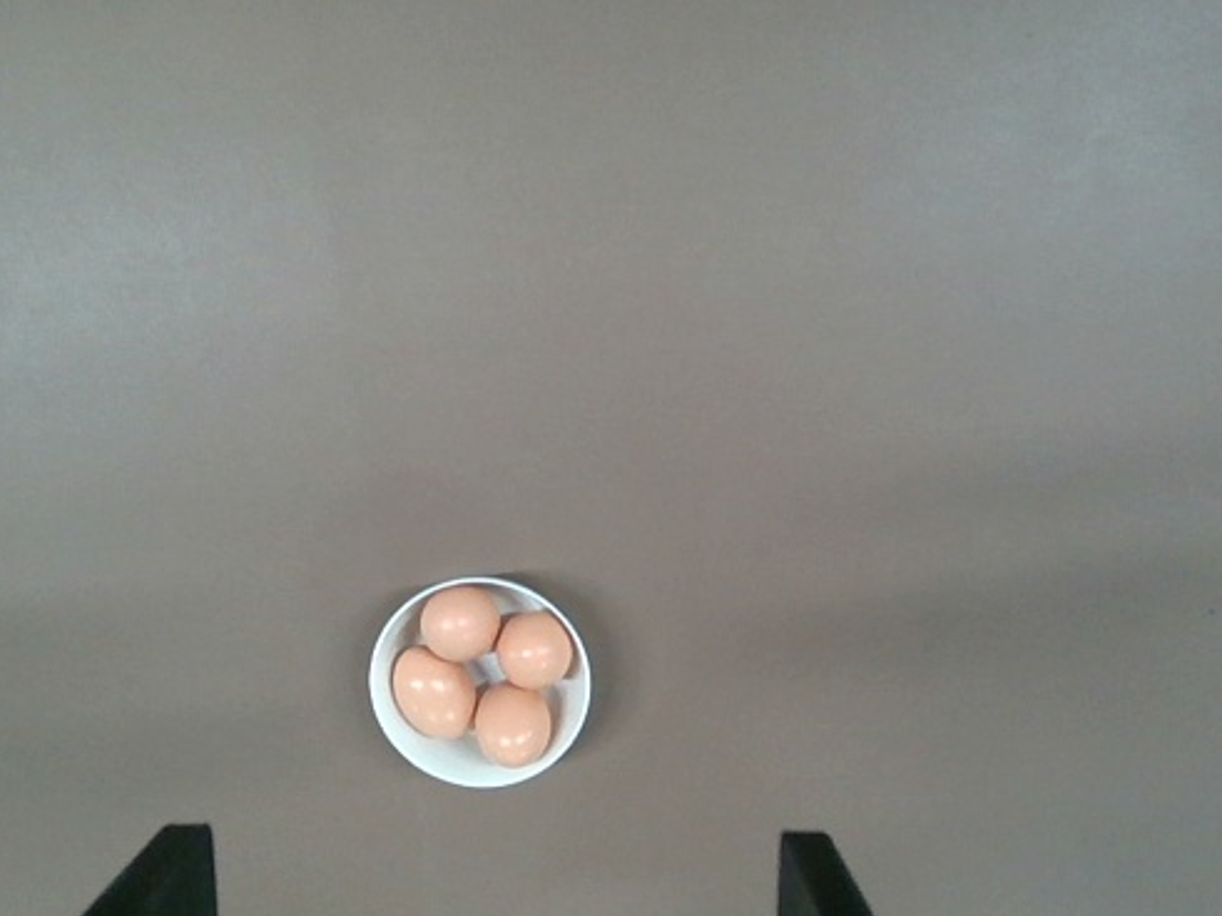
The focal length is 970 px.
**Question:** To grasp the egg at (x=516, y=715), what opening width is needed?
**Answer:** about 40 mm

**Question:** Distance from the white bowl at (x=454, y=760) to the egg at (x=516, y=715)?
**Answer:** about 49 mm

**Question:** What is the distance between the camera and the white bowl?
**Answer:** about 532 mm

